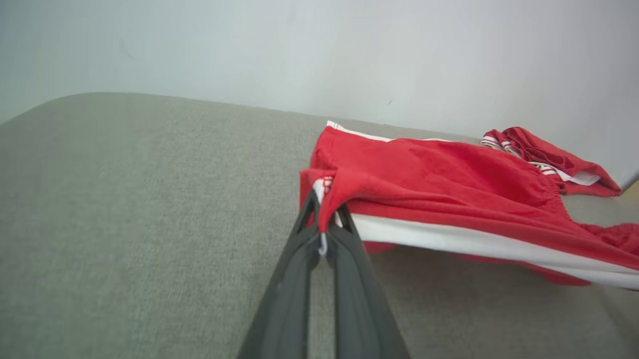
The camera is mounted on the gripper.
The surface at (68, 123) is how far from the camera? I need it in inches. Answer: I'd say 10 inches.
The surface at (424, 180) — depth? I need it in inches. Answer: 10 inches, roughly.
How far are the surface at (167, 67) and the surface at (425, 99) from each other? I need it in inches. Answer: Straight line: 22 inches.
Is it the case that the surface at (167, 67) is closer to the camera than the surface at (425, 99)? (yes/no) Answer: yes
Estimate the distance between the camera and the surface at (324, 101). I need it in inches. Answer: The surface at (324, 101) sits about 21 inches away.
Estimate the distance that separates the surface at (286, 95) and the surface at (55, 286). I need it in inches. Answer: It comes to 18 inches.
